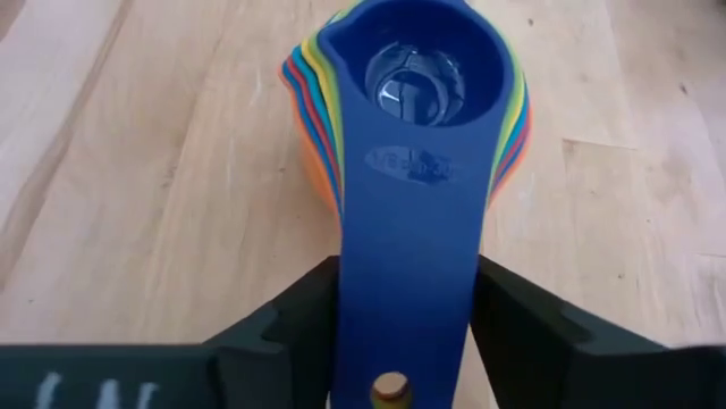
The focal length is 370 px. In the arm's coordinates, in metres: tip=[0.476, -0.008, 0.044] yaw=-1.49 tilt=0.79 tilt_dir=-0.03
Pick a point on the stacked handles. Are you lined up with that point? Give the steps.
Stacked handles: at (410, 273)
Spot straight below the gripper: (399, 269)
Gap right in the image ≈ -0.003 m
Gap up in the image ≈ -0.008 m
Image right, in the arm's axes = (cos(yaw), sin(yaw)) = (cos(-1.49), sin(-1.49)) = (0.081, -0.997)
Image up, in the arm's axes = (-sin(yaw), cos(yaw)) = (0.997, 0.081)
Move = gap right · image right + gap up · image up = -0.003 · (0.081, -0.997) + (-0.008) · (0.997, 0.081) = (-0.008, 0.002) m
Target = tip + move = (0.476, -0.008) + (-0.008, 0.002) = (0.468, -0.006) m
Distance to move = √((-0.008)² + 0.002²) = 0.008 m
Lined up (within 0.02 m)? 0.008 < 0.02, so yes
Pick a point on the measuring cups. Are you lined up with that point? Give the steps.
Measuring cups: at (414, 102)
Spot straight below the gripper: (399, 269)
Gap right in the image ≈ 0.001 m
Gap up in the image ≈ 0.043 m
Image right, in the arm's axes = (cos(yaw), sin(yaw)) = (cos(-1.49), sin(-1.49)) = (0.081, -0.997)
Image up, in the arm's axes = (-sin(yaw), cos(yaw)) = (0.997, 0.081)
Move = gap right · image right + gap up · image up = 0.001 · (0.081, -0.997) + 0.043 · (0.997, 0.081) = (0.043, 0.002) m
Target = tip + move = (0.476, -0.008) + (0.043, 0.002) = (0.519, -0.006) m
Distance to move = √(0.043² + 0.002²) = 0.043 m
Lined up (within 0.02 m)? 0.043 ≥ 0.02, so no
